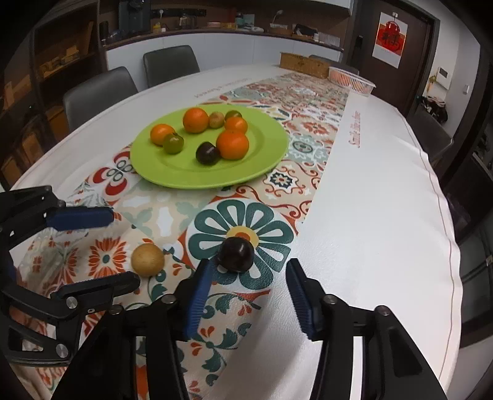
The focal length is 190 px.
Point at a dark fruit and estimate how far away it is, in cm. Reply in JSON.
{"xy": [235, 254], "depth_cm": 13.6}
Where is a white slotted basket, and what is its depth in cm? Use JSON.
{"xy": [343, 78], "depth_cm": 66.0}
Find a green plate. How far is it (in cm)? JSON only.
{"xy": [180, 171], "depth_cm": 19.8}
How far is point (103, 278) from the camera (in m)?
0.08
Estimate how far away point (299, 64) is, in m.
0.74
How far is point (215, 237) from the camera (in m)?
0.17
